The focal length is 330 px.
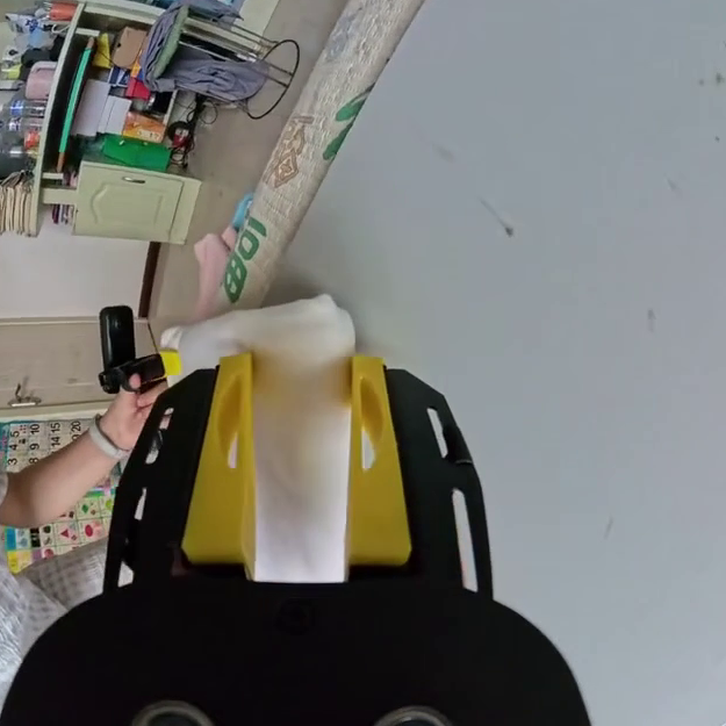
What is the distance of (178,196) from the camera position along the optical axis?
130.0cm

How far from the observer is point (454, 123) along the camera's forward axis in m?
0.136

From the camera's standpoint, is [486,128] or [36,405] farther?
[36,405]

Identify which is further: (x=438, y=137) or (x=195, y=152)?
(x=195, y=152)

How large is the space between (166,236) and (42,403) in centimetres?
114.5

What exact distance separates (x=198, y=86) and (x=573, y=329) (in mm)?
1399

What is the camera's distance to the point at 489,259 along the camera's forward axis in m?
0.133

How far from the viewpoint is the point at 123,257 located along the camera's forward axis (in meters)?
1.736

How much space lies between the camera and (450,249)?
145 millimetres

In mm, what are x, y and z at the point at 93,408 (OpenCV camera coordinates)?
(-1437, 249, 1359)

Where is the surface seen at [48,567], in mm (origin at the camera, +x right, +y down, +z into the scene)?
(-454, 317, 277)

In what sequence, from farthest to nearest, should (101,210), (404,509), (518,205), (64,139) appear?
1. (101,210)
2. (64,139)
3. (518,205)
4. (404,509)

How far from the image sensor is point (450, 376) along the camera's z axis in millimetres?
144

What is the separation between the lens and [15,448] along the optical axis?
0.931m

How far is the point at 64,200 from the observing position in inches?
37.51

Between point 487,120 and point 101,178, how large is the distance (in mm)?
1618

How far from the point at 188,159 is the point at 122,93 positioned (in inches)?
21.87

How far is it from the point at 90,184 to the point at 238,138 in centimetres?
70.0

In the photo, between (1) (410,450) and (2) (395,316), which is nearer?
(1) (410,450)

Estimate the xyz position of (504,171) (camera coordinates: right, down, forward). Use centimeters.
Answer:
(6.5, -8.1, 12.4)

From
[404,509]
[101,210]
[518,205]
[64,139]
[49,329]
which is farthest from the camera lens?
[49,329]

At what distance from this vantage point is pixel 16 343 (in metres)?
1.301

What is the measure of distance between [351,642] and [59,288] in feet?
8.353
